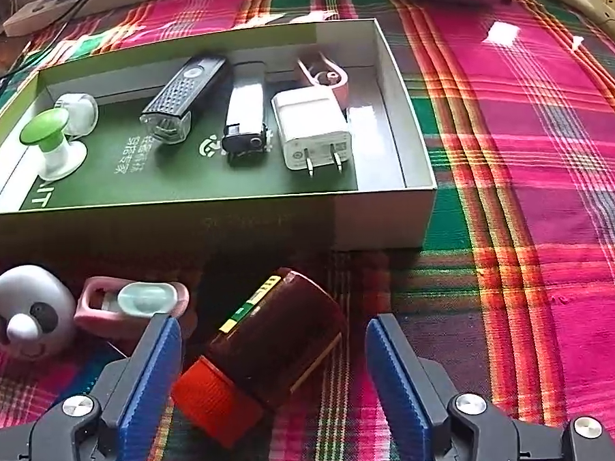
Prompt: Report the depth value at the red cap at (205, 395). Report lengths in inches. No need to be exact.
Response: about 5 in

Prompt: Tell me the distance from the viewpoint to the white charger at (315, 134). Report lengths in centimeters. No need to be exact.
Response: about 19 cm

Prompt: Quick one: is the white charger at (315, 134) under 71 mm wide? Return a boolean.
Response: true

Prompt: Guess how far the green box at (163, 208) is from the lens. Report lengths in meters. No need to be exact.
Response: about 0.15 m

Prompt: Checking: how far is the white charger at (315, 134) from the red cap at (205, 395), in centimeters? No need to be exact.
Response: about 12 cm

